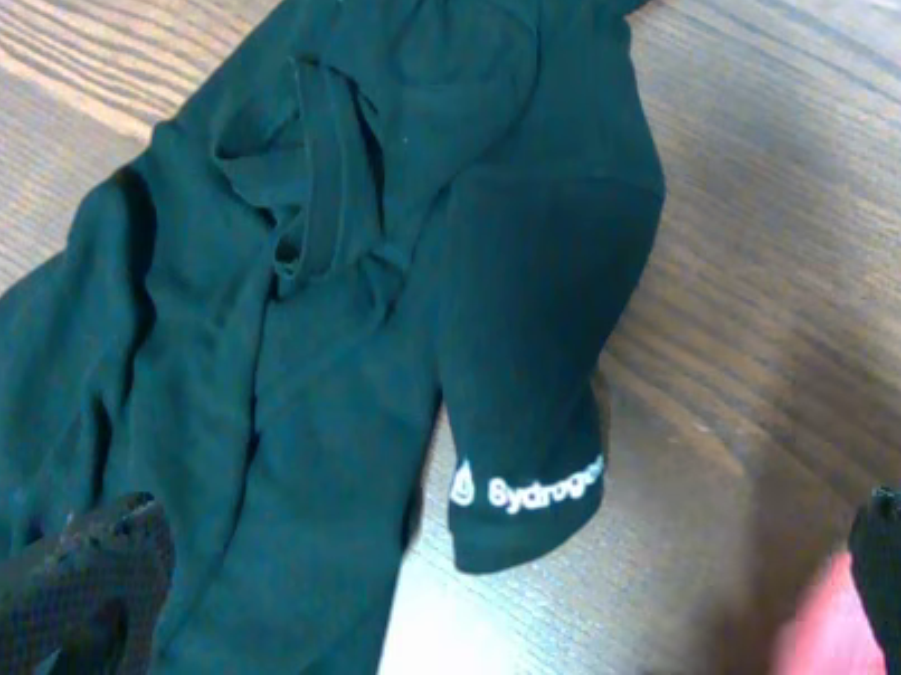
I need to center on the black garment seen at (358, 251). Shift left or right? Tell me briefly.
From what I can see, left.

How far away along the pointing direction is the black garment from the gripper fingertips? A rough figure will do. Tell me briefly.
201 millimeters ahead.

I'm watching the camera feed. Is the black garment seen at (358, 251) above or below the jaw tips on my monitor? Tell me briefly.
In the 2D image, the black garment seen at (358, 251) is above the jaw tips.

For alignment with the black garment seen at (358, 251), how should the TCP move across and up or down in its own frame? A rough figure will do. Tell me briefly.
Shift 64 millimeters to the left and 51 millimeters down.

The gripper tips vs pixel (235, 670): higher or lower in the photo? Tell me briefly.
The gripper tips are higher in the photo.

